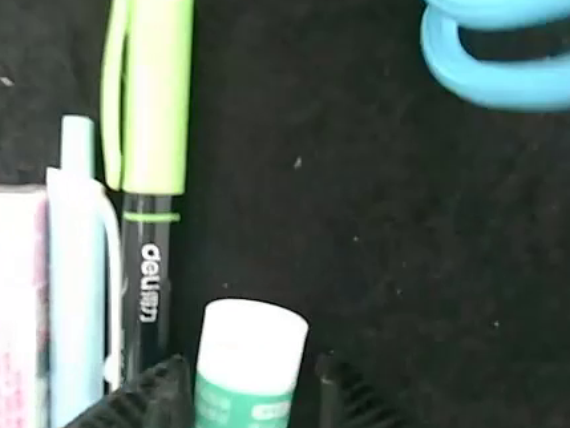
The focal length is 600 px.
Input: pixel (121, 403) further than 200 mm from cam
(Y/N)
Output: N.
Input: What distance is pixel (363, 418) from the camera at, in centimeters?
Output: Roughly 9.8 cm.
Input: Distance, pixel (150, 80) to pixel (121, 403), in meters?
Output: Roughly 0.059 m.
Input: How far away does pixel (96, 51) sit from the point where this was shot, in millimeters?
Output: Roughly 120 mm.
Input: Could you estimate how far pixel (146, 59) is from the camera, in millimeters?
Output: Roughly 113 mm.
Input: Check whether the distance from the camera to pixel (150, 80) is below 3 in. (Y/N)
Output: N.
